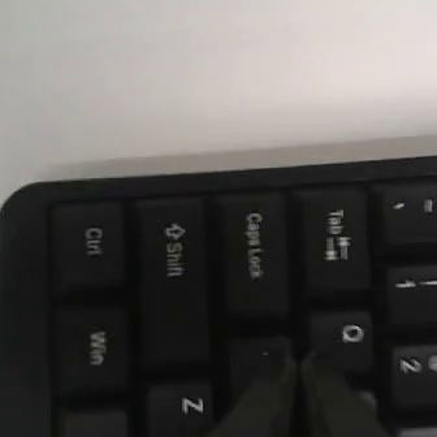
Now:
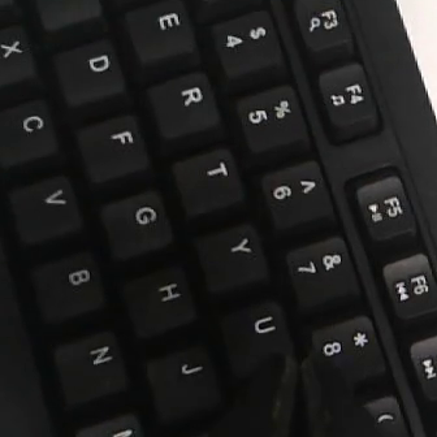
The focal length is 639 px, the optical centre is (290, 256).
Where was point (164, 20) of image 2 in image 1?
out of view
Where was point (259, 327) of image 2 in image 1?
out of view
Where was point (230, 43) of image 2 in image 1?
out of view
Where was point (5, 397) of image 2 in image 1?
out of view
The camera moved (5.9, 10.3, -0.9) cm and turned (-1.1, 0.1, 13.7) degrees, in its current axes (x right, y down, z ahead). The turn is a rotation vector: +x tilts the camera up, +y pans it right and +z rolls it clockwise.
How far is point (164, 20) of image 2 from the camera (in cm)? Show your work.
In image 1: out of view, so can't triangulate
Depth by eye ≈ 15.5 cm
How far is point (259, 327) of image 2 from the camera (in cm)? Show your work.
In image 1: out of view, so can't triangulate
Depth by eye ≈ 14.8 cm
